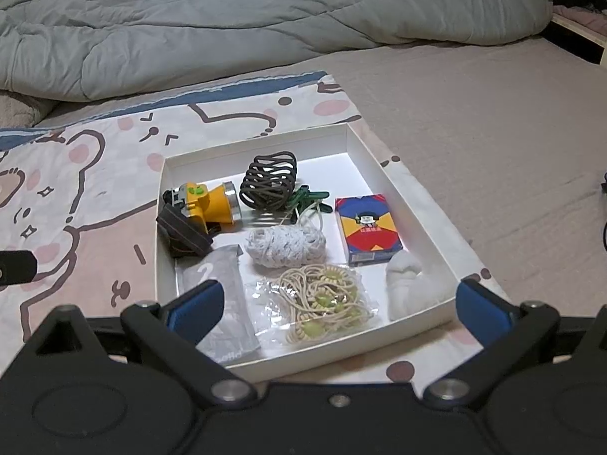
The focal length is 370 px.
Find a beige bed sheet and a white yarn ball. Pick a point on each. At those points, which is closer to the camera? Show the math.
Beige bed sheet: at (509, 134), depth ≈ 63.5 cm
White yarn ball: at (280, 246), depth ≈ 36.5 cm
Comparison: 36.5 < 63.5
Closer: white yarn ball
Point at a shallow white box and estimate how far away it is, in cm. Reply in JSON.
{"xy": [336, 163], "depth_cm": 53.8}
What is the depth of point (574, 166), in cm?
56.6
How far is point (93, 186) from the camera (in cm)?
48.7
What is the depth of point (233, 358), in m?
0.292
